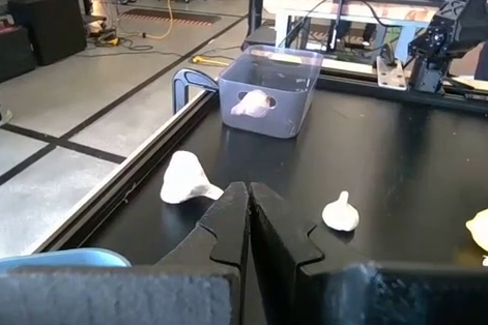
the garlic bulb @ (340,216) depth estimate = 347 mm
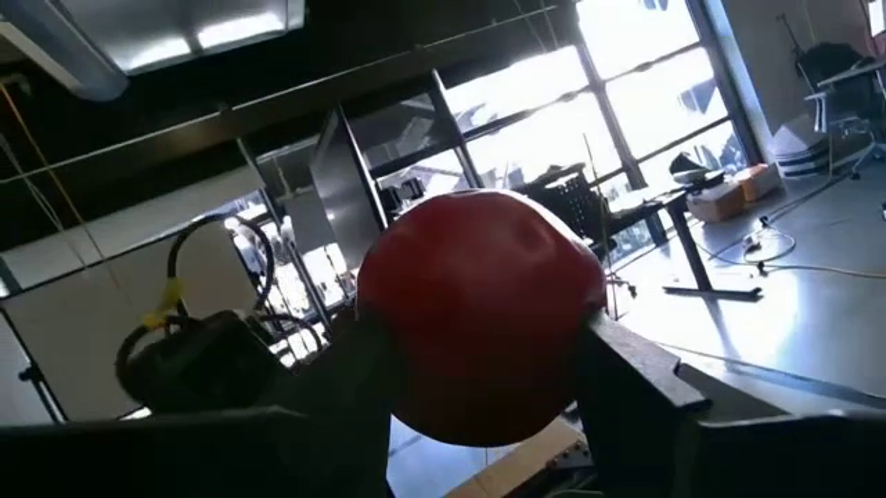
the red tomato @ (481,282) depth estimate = 93 mm
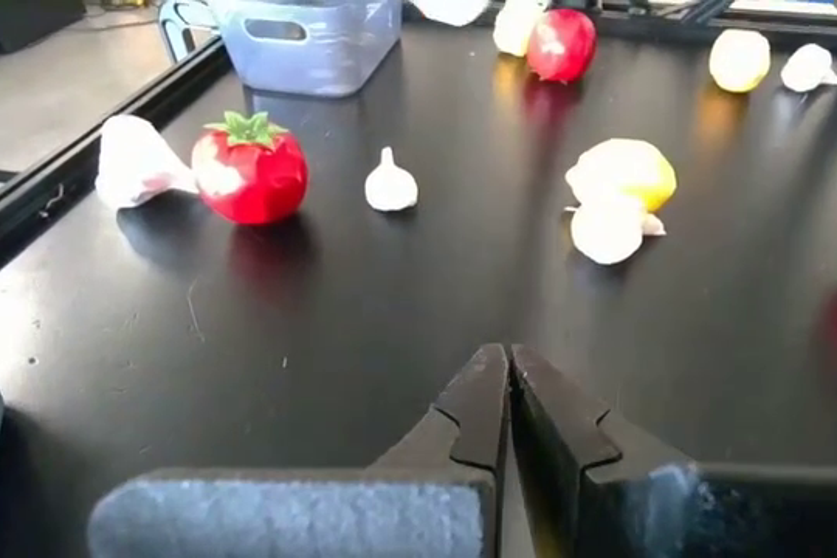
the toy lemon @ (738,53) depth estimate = 465 mm
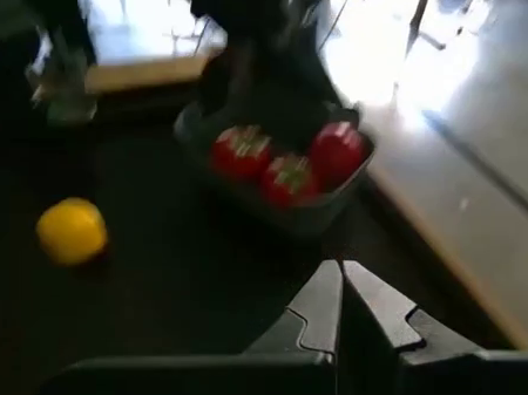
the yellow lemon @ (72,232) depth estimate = 352 mm
